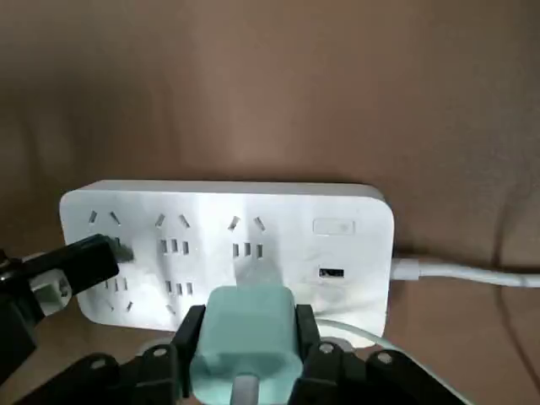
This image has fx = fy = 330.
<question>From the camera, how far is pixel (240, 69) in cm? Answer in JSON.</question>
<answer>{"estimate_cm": 17.5}</answer>
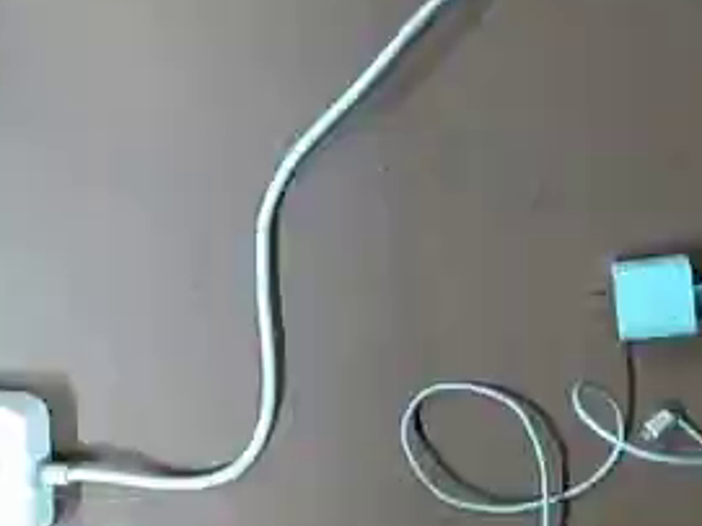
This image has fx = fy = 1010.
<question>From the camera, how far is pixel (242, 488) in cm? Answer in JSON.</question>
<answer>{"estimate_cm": 61.6}</answer>
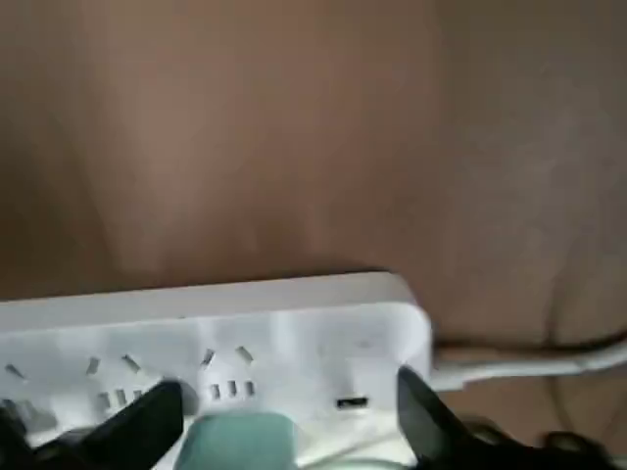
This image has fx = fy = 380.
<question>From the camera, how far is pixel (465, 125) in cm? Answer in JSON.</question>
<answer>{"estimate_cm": 14.2}</answer>
